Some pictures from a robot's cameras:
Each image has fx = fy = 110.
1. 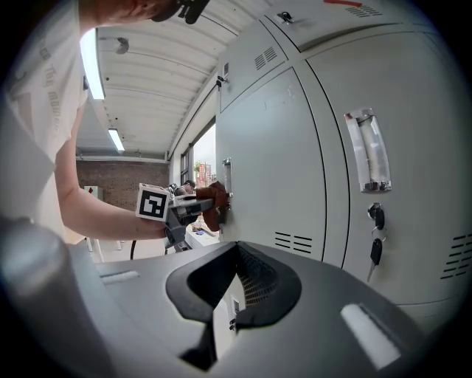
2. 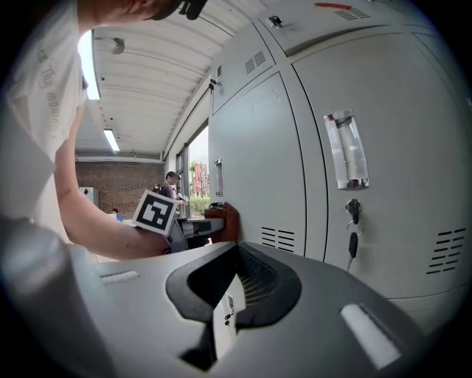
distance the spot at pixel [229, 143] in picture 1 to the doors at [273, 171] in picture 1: 165 millimetres
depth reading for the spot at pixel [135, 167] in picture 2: 3153 millimetres
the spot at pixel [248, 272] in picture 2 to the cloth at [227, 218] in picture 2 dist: 185 millimetres
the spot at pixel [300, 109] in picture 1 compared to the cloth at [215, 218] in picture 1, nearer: the spot at pixel [300, 109] in picture 1
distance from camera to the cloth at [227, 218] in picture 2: 265 millimetres
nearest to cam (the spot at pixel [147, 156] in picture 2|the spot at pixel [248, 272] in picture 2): the spot at pixel [248, 272] in picture 2
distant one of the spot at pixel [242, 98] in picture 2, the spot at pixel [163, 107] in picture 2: the spot at pixel [163, 107] in picture 2
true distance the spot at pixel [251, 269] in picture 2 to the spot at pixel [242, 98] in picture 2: 340 millimetres
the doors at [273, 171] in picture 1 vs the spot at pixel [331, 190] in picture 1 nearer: the spot at pixel [331, 190] in picture 1
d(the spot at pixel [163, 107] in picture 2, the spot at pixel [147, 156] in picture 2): 2427 millimetres
